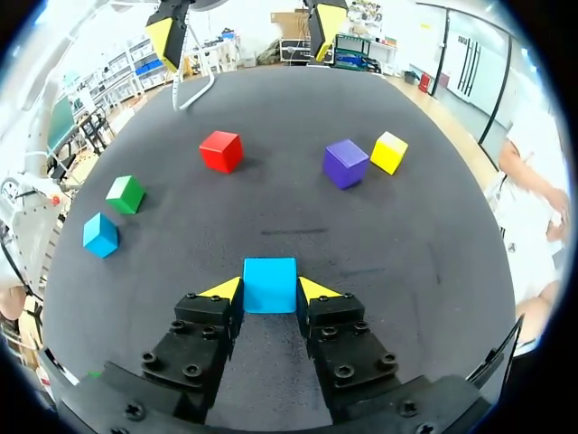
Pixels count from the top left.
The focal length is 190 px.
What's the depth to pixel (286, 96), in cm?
Roughly 28.9 centimetres from the viewpoint.
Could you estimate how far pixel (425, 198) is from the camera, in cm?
It's about 15.9 centimetres away.
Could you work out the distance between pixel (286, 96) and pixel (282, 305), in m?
The distance is about 0.316 metres.
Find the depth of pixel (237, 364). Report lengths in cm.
The camera is 9.3 centimetres from pixel (237, 364).
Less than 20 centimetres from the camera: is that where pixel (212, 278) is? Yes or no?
yes
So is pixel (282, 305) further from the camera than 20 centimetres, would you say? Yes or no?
no
